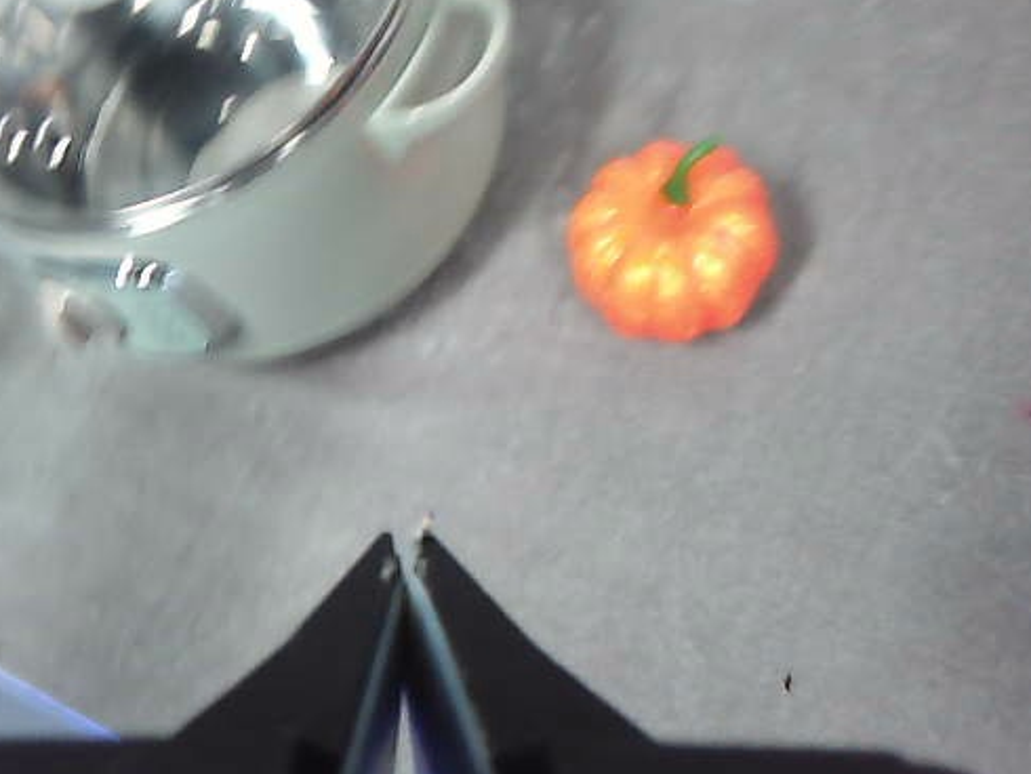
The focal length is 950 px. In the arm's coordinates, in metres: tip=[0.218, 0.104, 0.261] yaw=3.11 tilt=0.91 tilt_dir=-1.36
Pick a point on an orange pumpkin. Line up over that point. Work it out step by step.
Orange pumpkin: pixel (672, 234)
Going straight down, the gripper lands at: (601, 768)
Offset right in the picture ~ 0.050 m
Offset up in the picture ~ 0.182 m
Picture right, in the arm's axes = (cos(yaw), sin(yaw)) = (cos(3.11), sin(3.11)) = (-1.000, 0.032)
Picture up, in the arm's axes = (-sin(yaw), cos(yaw)) = (-0.032, -1.000)
Move = offset right * picture right + offset up * picture up = 0.050 * (-1.000, 0.032) + 0.182 * (-0.032, -1.000) = (-0.056, -0.180) m
Goal = tip + move = (0.218, 0.104) + (-0.056, -0.180) = (0.162, -0.076) m
Length of the move = sqrt((-0.056)**2 + (-0.180)**2) = 0.189 m
Lined up before the move (within 0.02 m)? 0.189 >= 0.02, so no
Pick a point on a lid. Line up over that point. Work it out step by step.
Lid: pixel (144, 30)
Going straight down, the gripper lands at: (601, 768)
Offset right in the picture ~ -0.194 m
Offset up in the picture ~ 0.352 m
Picture right, in the arm's axes = (cos(yaw), sin(yaw)) = (cos(3.11), sin(3.11)) = (-1.000, 0.032)
Picture up, in the arm's axes = (-sin(yaw), cos(yaw)) = (-0.032, -1.000)
Move = offset right * picture right + offset up * picture up = -0.194 * (-1.000, 0.032) + 0.352 * (-0.032, -1.000) = (0.183, -0.358) m
Goal = tip + move = (0.218, 0.104) + (0.183, -0.358) = (0.401, -0.254) m
Length of the move = sqrt(0.183**2 + (-0.358)**2) = 0.402 m
Lined up before the move (within 0.02 m)? 0.402 >= 0.02, so no
